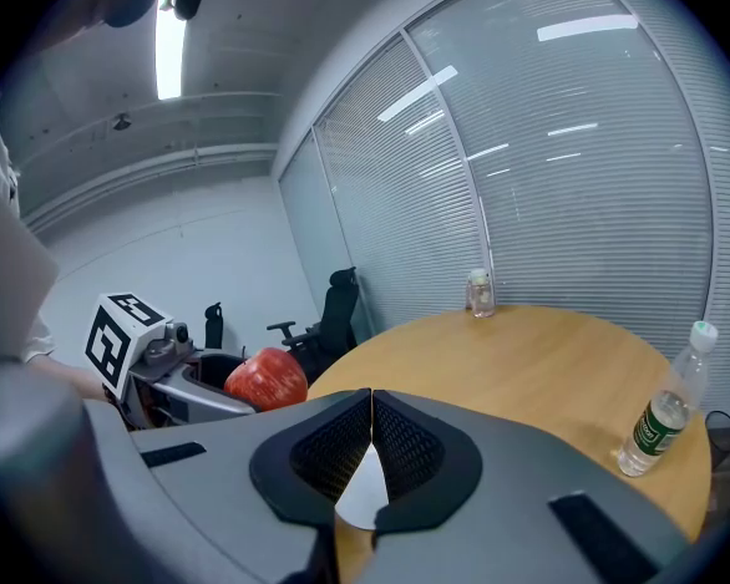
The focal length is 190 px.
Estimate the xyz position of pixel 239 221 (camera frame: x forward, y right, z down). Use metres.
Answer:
(2.014, -1.540, -0.872)

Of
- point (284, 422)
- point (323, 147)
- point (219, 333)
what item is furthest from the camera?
point (219, 333)

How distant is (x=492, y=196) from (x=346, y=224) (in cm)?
105.2

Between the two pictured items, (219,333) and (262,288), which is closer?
(219,333)

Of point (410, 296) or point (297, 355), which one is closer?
point (410, 296)

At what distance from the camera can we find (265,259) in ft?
7.118

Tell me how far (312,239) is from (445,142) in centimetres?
154.3

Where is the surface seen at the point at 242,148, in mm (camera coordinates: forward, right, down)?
(1670, -1435, -1659)

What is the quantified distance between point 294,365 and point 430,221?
98.8cm

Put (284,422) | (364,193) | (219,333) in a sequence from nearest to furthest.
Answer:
(284,422) → (364,193) → (219,333)

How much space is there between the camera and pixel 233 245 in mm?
1989

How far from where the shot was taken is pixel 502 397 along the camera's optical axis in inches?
11.56

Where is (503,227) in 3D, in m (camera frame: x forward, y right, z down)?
(0.685, 0.605, -0.288)

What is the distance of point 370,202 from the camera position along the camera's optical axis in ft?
3.938

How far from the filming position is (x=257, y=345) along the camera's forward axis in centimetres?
210.2

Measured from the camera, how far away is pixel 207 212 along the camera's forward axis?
1.815m

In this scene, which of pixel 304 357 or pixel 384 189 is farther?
pixel 304 357

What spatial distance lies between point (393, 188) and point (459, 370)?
3.378ft

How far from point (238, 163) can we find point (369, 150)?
2.092m

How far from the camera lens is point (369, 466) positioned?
0.822 feet

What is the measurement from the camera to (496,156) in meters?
0.596

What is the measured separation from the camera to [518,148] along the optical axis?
516mm

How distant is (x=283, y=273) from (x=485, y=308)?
2.220m
